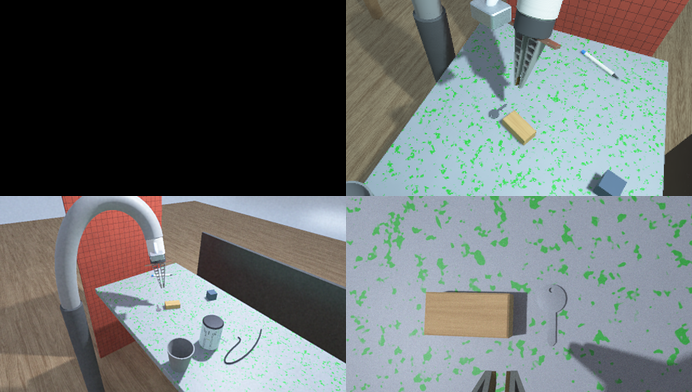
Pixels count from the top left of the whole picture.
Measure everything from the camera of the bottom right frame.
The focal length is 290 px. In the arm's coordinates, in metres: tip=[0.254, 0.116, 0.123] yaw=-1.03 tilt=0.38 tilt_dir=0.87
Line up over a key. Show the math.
Key: at (551, 307)
Going straight down, the gripper lands at: (521, 353)
Error right in the image ~ 0.024 m
Error up in the image ~ 0.037 m
Image right, in the arm's axes = (cos(yaw), sin(yaw)) = (cos(-1.03), sin(-1.03)) = (0.515, -0.857)
Image up, in the arm's axes = (-sin(yaw), cos(yaw)) = (0.857, 0.515)
Move = error right * image right + error up * image up = 0.024 * (0.515, -0.857) + 0.037 * (0.857, 0.515) = (0.044, -0.002) m
Target = tip + move = (0.254, 0.116) + (0.044, -0.002) = (0.298, 0.114) m
Distance to move = sqrt(0.044**2 + (-0.002)**2) = 0.044 m
Lined up to begin with (within 0.02 m)? 0.044 >= 0.02, so no
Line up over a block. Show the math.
Block: at (469, 314)
Going straight down, the gripper lands at: (521, 353)
Error right in the image ~ -0.037 m
Error up in the image ~ 0.032 m
Image right, in the arm's axes = (cos(yaw), sin(yaw)) = (cos(-1.03), sin(-1.03)) = (0.515, -0.857)
Image up, in the arm's axes = (-sin(yaw), cos(yaw)) = (0.857, 0.515)
Move = error right * image right + error up * image up = -0.037 * (0.515, -0.857) + 0.032 * (0.857, 0.515) = (0.008, 0.048) m
Target = tip + move = (0.254, 0.116) + (0.008, 0.048) = (0.262, 0.164) m
Distance to move = sqrt(0.008**2 + 0.048**2) = 0.049 m
Lined up to begin with (within 0.02 m)? 0.049 >= 0.02, so no
